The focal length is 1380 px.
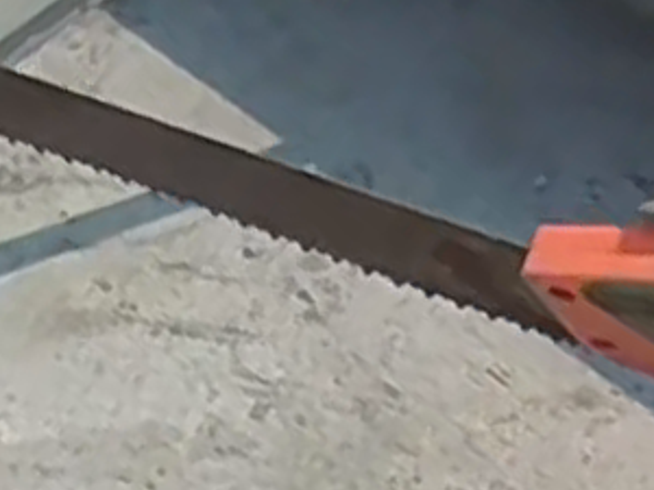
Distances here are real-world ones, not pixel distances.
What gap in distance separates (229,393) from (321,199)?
48.7cm

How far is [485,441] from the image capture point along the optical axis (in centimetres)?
97.6

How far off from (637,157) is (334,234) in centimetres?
63.4

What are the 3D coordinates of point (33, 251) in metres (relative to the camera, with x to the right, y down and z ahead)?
(-0.234, 0.005, 1.097)

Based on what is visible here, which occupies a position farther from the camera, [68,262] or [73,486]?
[68,262]

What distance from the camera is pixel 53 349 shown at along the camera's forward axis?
1.036 m

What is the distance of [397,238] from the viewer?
547 millimetres

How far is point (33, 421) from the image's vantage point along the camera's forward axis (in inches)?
39.04

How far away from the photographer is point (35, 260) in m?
1.090

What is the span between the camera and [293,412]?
0.992m

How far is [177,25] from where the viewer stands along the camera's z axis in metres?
1.283

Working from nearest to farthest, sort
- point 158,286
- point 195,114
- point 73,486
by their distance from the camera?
point 73,486, point 158,286, point 195,114

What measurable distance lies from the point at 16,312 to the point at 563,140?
1.555 feet

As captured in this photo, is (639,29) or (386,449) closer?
(386,449)

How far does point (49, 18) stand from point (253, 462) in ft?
1.113

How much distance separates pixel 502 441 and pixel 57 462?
1.032 ft

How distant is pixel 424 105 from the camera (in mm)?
1190

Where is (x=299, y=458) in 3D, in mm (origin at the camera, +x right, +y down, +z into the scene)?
(-19, 150, 967)

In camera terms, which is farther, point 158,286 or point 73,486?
point 158,286

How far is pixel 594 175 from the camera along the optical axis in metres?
1.145

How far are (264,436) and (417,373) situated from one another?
12.6 cm

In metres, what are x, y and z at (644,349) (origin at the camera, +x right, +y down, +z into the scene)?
(0.120, 0.040, 0.525)

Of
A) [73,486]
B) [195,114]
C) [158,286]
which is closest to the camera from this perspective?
[73,486]
